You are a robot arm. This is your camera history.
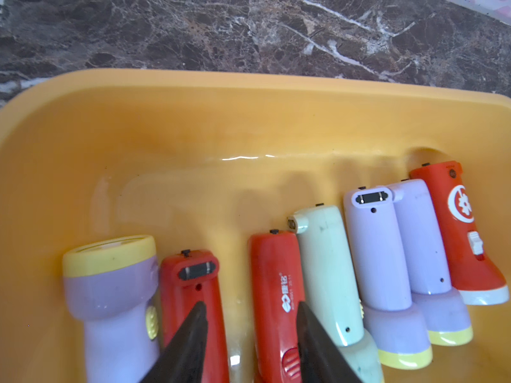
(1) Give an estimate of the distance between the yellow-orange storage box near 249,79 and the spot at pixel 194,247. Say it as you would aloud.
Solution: one hundred eleven millimetres
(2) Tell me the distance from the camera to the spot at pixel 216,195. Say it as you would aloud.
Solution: one hundred sixty-three millimetres
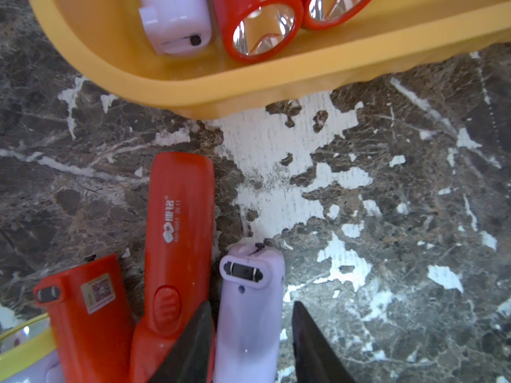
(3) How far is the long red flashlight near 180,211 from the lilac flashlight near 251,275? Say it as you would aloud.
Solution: forty-seven millimetres
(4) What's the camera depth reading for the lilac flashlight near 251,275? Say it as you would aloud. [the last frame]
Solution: one hundred nine millimetres
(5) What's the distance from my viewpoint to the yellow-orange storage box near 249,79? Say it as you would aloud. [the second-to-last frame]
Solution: one hundred six millimetres
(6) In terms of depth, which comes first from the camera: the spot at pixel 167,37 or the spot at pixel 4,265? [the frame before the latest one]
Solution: the spot at pixel 4,265
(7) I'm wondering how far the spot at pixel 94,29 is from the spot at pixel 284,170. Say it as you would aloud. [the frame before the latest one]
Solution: one hundred seventy-two millimetres
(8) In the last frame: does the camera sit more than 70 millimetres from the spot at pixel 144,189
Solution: yes
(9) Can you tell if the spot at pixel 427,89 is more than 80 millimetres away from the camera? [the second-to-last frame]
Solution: yes
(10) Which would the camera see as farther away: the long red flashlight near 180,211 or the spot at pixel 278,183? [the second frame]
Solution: the spot at pixel 278,183
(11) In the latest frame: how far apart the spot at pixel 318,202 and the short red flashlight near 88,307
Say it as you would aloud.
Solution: one hundred forty-four millimetres
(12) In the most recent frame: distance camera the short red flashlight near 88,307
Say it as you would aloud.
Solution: one hundred eleven millimetres
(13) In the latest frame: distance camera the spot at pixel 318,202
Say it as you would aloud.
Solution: one hundred forty-six millimetres
